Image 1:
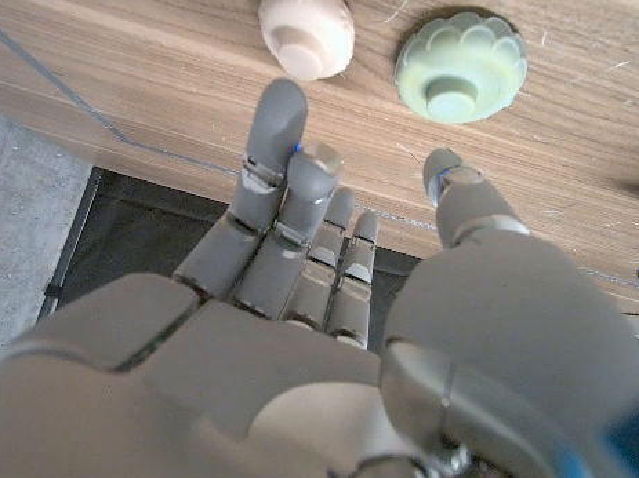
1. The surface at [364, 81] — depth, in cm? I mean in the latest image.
20.4
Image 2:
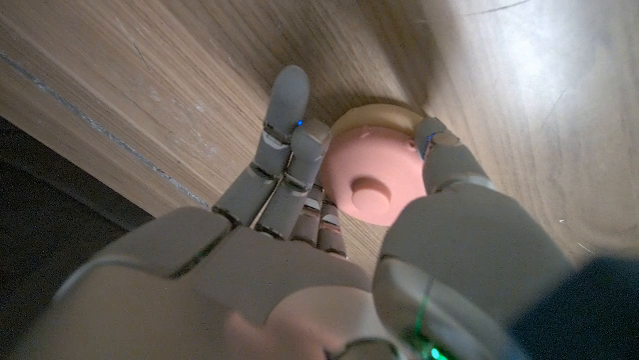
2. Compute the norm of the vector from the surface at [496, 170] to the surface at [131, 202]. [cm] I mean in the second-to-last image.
73.2
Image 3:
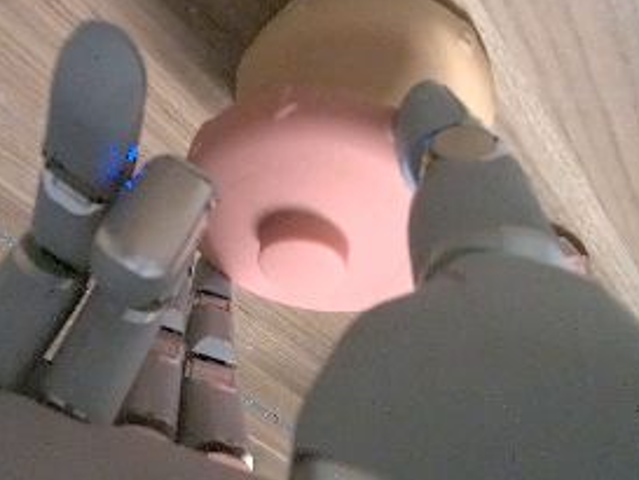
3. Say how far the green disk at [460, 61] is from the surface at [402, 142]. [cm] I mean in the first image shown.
11.6
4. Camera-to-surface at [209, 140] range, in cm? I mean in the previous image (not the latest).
24.2
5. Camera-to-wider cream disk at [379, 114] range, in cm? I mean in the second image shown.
12.5
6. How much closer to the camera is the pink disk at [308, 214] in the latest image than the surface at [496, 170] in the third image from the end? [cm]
12.6
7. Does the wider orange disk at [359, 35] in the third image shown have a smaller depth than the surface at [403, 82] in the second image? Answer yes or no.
No.
